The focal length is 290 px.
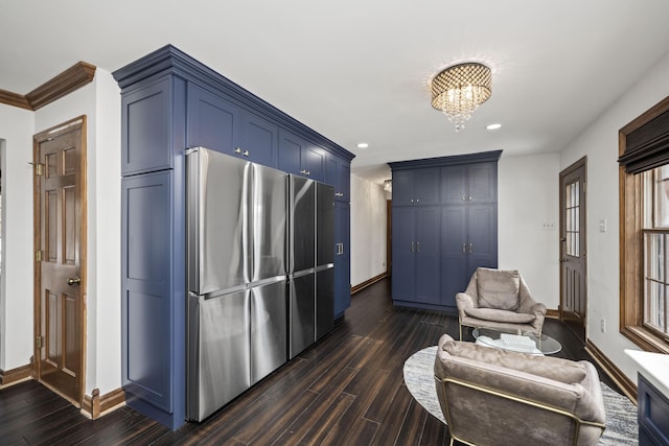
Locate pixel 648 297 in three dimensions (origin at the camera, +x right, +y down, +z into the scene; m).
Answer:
(2.63, 0.62, 2.39)

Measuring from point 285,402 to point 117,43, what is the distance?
2.81 metres

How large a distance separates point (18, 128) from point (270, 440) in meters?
3.35

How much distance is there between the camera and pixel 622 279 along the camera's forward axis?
8.39 ft

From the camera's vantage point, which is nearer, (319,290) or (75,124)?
(75,124)

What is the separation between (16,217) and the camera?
2.49 metres

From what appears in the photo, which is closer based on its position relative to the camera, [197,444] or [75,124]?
[197,444]

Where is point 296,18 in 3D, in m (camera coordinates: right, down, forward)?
(-0.22, -1.16, 1.62)

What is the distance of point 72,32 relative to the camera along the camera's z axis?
172 centimetres

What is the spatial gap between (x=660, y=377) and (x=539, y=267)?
420 centimetres

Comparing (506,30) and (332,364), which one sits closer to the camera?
(506,30)

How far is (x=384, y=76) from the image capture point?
225cm

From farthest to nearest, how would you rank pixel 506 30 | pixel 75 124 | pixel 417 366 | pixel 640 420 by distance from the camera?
pixel 417 366 → pixel 75 124 → pixel 506 30 → pixel 640 420

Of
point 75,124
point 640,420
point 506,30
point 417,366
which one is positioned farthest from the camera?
point 417,366

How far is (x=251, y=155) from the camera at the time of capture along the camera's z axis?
8.55 ft

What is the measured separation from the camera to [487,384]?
1395mm

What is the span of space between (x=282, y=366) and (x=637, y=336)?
3.05 meters

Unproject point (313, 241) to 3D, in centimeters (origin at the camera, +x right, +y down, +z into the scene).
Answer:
(-24, 21, 322)

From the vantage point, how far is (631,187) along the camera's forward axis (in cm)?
250

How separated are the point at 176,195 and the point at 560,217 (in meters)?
5.24

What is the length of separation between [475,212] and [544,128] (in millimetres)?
1573

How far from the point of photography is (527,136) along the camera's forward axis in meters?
3.71

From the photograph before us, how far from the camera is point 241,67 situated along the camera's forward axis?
6.99 ft
